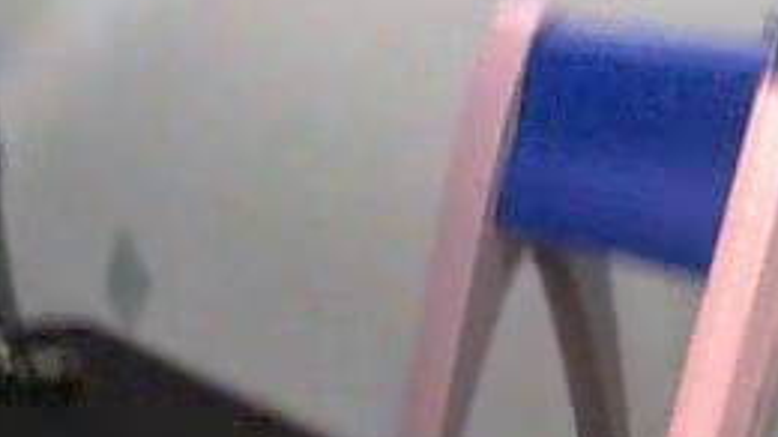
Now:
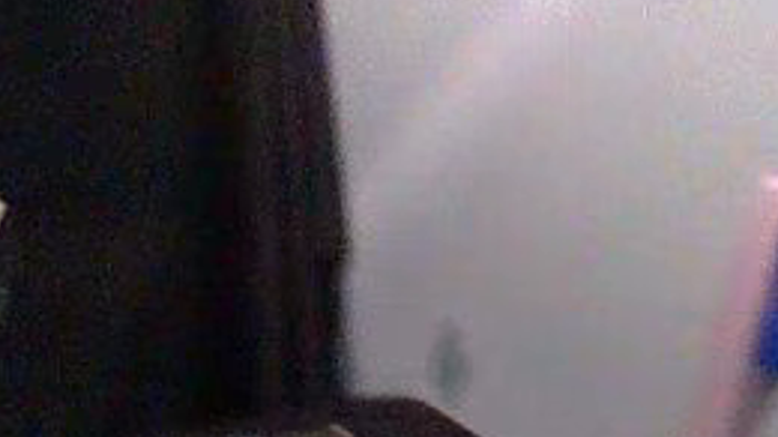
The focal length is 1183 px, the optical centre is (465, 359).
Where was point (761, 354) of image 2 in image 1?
[504, 214]
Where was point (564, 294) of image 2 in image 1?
[254, 182]
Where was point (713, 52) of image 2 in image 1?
out of view
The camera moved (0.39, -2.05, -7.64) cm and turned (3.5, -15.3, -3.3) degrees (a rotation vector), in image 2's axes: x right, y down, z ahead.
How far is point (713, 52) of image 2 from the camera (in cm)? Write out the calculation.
In image 1: out of view, so can't triangulate
Depth by eye: about 62.8 cm
